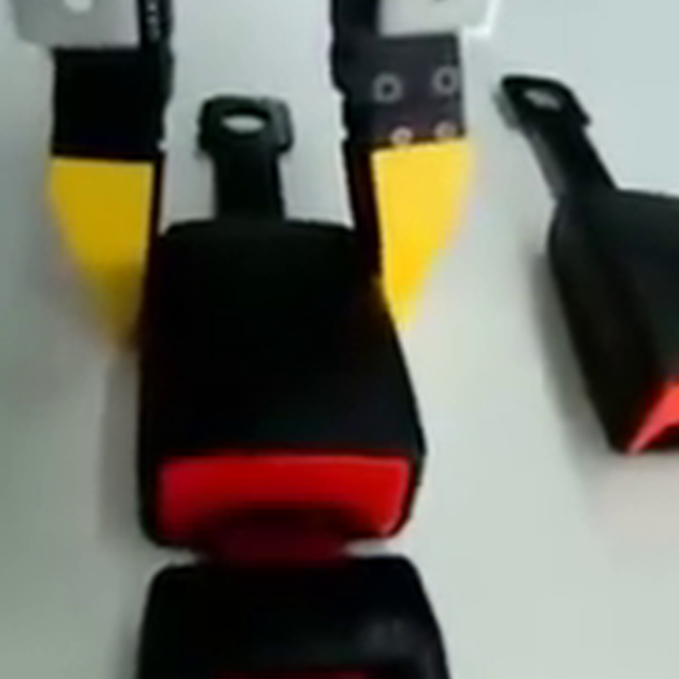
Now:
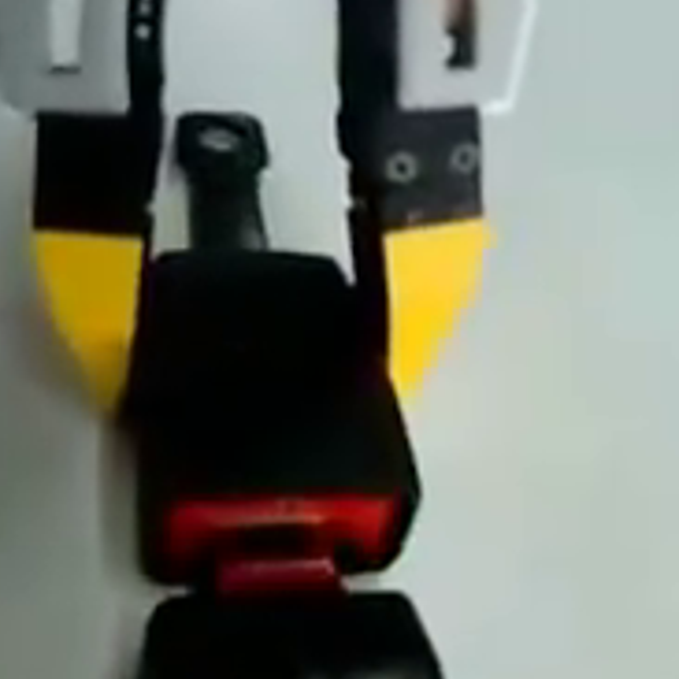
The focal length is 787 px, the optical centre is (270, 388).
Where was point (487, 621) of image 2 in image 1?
out of view
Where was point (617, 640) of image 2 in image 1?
out of view
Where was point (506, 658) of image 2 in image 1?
out of view
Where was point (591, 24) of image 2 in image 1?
out of view
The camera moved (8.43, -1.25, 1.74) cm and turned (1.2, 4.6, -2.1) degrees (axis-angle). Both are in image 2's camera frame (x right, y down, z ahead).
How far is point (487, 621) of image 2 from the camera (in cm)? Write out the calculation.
In image 1: out of view, so can't triangulate
Estimated depth ≈ 15.5 cm
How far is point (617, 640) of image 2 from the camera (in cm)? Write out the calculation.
In image 1: out of view, so can't triangulate
Estimated depth ≈ 15.5 cm
